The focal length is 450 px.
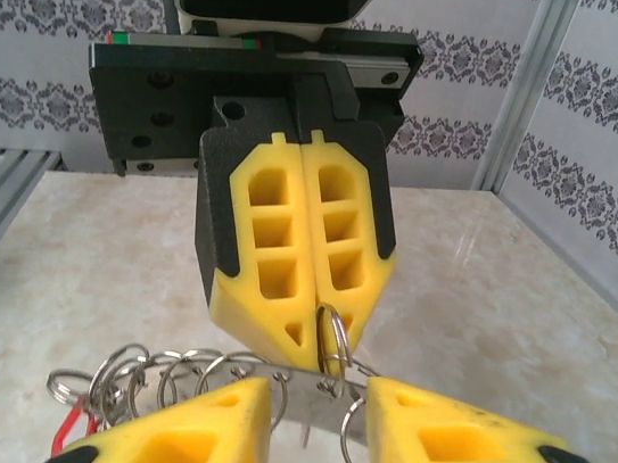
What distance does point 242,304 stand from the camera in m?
0.111

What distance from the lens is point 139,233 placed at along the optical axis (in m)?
0.531

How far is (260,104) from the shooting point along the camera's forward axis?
126 mm

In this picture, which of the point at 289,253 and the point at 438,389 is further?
the point at 438,389

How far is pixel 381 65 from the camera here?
148 millimetres

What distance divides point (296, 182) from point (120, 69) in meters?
0.053

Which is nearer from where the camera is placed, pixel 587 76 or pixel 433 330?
pixel 433 330

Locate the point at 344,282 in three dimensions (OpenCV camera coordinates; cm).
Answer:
(1.0, 1.5, 13.1)

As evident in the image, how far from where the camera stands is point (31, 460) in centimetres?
29.9

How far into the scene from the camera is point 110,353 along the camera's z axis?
15.00 inches

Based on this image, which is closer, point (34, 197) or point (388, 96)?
point (388, 96)

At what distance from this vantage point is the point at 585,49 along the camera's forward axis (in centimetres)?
64.2

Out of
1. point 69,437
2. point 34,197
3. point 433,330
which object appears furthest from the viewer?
point 34,197

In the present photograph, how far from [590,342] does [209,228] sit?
508 millimetres

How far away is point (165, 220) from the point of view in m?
0.563

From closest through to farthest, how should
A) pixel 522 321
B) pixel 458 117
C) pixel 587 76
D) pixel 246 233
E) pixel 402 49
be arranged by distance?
pixel 246 233 < pixel 402 49 < pixel 522 321 < pixel 587 76 < pixel 458 117

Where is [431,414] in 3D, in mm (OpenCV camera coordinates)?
(20, 30, 73)

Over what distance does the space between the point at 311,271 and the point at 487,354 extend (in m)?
0.386

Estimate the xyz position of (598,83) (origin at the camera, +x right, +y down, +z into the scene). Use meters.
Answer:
(0.409, -0.210, 0.619)

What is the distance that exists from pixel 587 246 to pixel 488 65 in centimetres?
32.4

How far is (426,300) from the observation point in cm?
50.0

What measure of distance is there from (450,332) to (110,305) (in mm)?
338

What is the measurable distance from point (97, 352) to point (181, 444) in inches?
13.90
